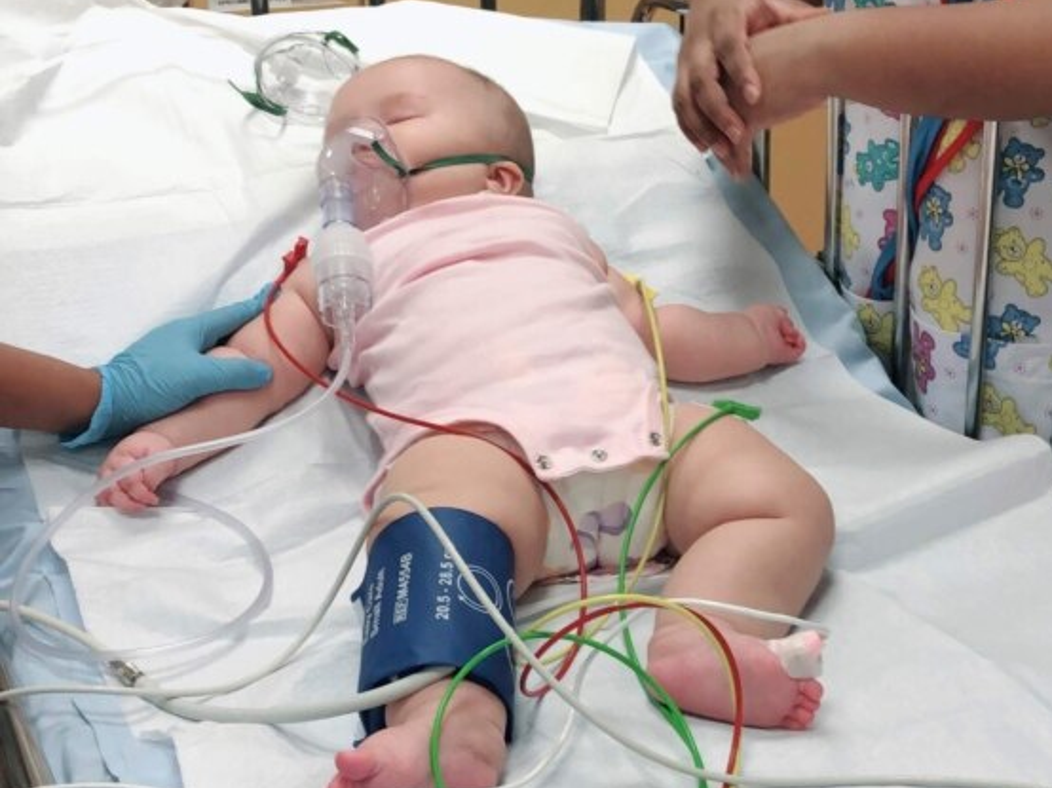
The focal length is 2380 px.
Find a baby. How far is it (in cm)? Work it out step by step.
Location: (523, 433)
Endpoints: (352, 80), (694, 712)
Apparent size = sqrt((694 - 352)**2 + (712 - 80)**2) = 719 px
True size ~ 39.4 cm
Distance = focal length * true size / apparent size = 2380 * 39.4 / 719 = 130.4 cm
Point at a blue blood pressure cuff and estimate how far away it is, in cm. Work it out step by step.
Location: (435, 604)
Endpoints: (382, 728), (450, 507)
Apparent size = sqrt((450 - 382)**2 + (728 - 507)**2) = 231 px
True size ~ 11.2 cm
Distance = focal length * true size / apparent size = 2380 * 11.2 / 231 = 115.4 cm
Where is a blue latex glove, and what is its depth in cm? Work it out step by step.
Location: (173, 371)
Endpoints: (65, 441), (268, 289)
Apparent size = sqrt((268 - 65)**2 + (441 - 289)**2) = 254 px
True size ~ 14.7 cm
Distance = focal length * true size / apparent size = 2380 * 14.7 / 254 = 137.7 cm
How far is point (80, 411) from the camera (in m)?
1.370
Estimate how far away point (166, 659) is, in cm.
122.0
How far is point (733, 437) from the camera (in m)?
1.303
